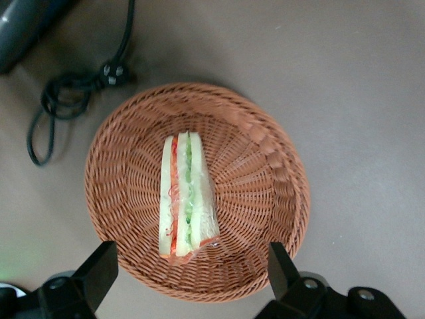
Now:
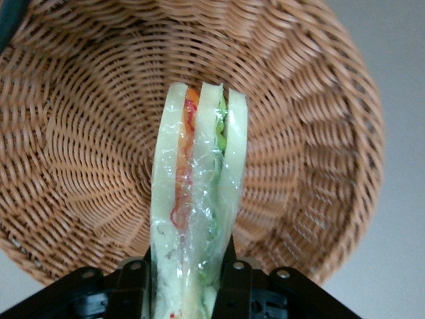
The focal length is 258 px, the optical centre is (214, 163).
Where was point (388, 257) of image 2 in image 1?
[370, 219]
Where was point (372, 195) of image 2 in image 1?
[300, 172]
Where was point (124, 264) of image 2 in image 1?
on the gripper
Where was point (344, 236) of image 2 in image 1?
[298, 203]
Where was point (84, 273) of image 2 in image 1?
on the gripper
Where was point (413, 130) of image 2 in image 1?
[334, 127]
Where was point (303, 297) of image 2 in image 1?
on the gripper
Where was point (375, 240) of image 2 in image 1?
[352, 208]
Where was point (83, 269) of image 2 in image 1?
on the gripper
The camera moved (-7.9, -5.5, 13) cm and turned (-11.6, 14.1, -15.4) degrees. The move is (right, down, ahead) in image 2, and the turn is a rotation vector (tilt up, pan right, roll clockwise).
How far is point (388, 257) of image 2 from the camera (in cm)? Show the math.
Same point in image 1: (370, 219)
Lens distortion: small
With the camera's turn undone = (370, 219) rotated by (11.6, -14.1, 15.4) degrees = (279, 190)
Shift in x = 279 - 388 = -109 px
Pixels from centre = 279 - 214 = 65 px
Depth = (focal length × move right - pixels from centre × move ahead) / shift = (258 × (-7.9) - 65 × 13) / (-109) = (-2038.2 - 845) / (-109) = -2883.2 / (-109) = 26.5 cm
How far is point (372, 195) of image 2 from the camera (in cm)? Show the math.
Same point in image 1: (300, 172)
Lens distortion: small
With the camera's turn undone = (300, 172) rotated by (11.6, -14.1, 15.4) degrees = (236, 134)
Shift in x = 236 - 372 = -136 px
Pixels from centre = 236 - 214 = 22 px
Depth = (focal length × move right - pixels from centre × move ahead) / shift = (258 × (-7.9) - 22 × 13) / (-136) = (-2038.2 - 286) / (-136) = -2324.2 / (-136) = 17.1 cm
